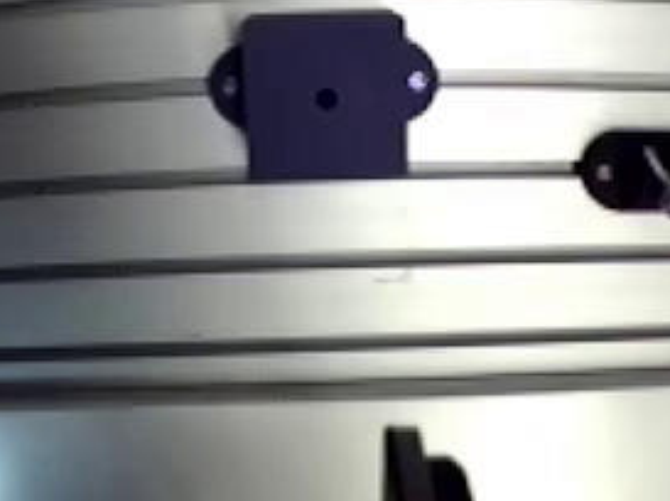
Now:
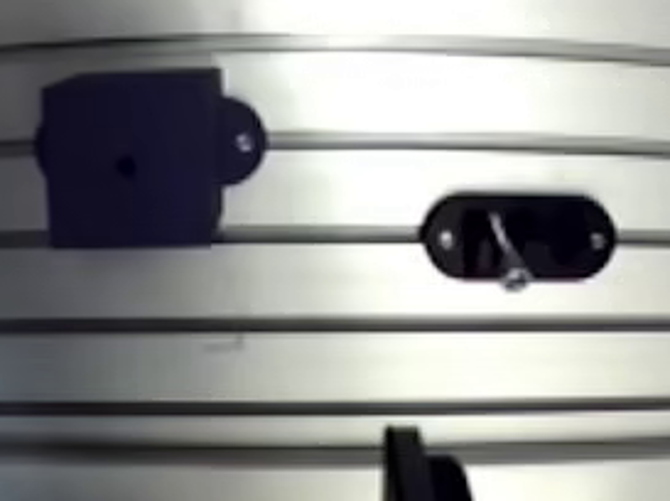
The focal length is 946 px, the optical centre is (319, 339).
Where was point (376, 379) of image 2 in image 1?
[539, 308]
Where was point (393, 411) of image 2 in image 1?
[555, 338]
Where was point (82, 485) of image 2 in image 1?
[246, 423]
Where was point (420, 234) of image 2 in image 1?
[578, 168]
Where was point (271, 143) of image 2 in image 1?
[442, 81]
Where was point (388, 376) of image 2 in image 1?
[550, 305]
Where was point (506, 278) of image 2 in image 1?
[668, 208]
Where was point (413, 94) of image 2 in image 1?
[572, 36]
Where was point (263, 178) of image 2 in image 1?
[435, 115]
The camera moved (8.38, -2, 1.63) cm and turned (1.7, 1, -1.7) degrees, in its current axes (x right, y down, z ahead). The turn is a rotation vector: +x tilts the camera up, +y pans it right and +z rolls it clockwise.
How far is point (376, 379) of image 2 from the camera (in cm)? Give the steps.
Match in image 1: (539, 308)
Lens distortion: small
Without the rotation = (539, 308) rotated by (-1.7, -1, 1.7) degrees = (522, 342)
Parallax in x = 522 - 376 = 146 px
Pixels from centre = 522 - 319 = 203 px
Depth = (focal length × move right - pixels from centre × move ahead) / parallax = (946 × 8.38 - 203 × 1.63) / 146 = (7927.48 - 330.89) / 146 = 7596.59 / 146 = 52.0 cm
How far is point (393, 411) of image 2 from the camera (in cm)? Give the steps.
Match in image 1: (555, 338)
Lens distortion: small
Without the rotation = (555, 338) rotated by (-1.7, -1, 1.7) degrees = (537, 373)
Parallax in x = 537 - 393 = 144 px
Pixels from centre = 537 - 319 = 218 px
Depth = (focal length × move right - pixels from centre × move ahead) / parallax = (946 × 8.38 - 218 × 1.63) / 144 = (7927.48 - 355.34) / 144 = 7572.14 / 144 = 52.6 cm
